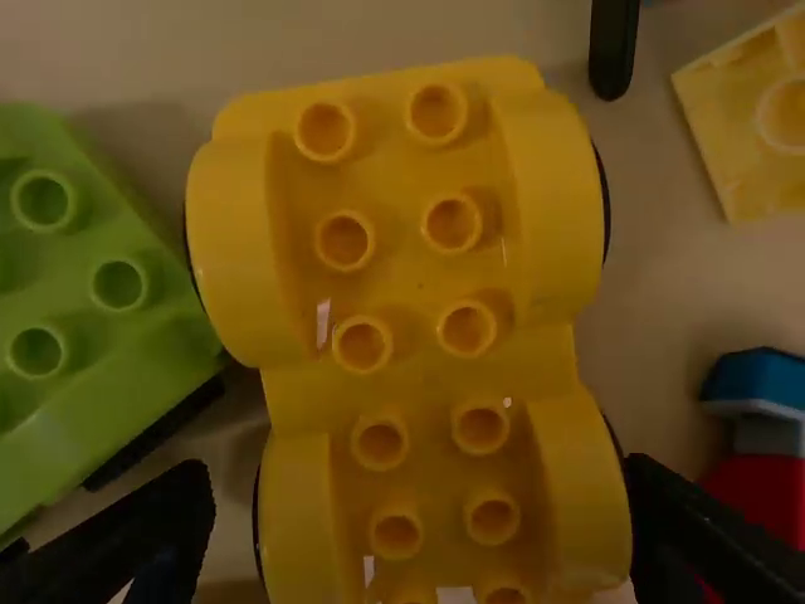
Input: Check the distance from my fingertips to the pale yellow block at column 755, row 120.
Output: Approx. 9 cm
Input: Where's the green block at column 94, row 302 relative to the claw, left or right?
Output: Left
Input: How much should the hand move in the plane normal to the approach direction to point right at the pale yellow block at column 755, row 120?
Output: 6 cm right / 6 cm up
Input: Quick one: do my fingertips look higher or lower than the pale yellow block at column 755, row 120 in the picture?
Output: Lower
